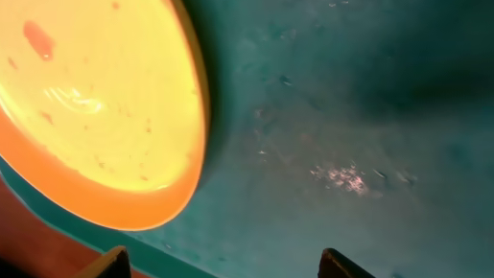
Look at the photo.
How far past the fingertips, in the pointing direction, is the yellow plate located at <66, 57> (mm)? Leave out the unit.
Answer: 100
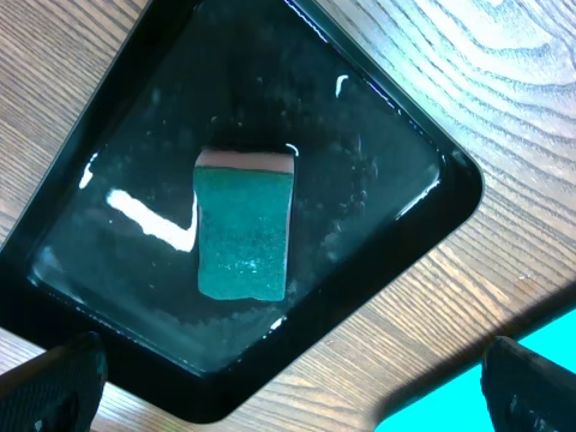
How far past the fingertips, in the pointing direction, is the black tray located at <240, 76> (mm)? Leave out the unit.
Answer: 155
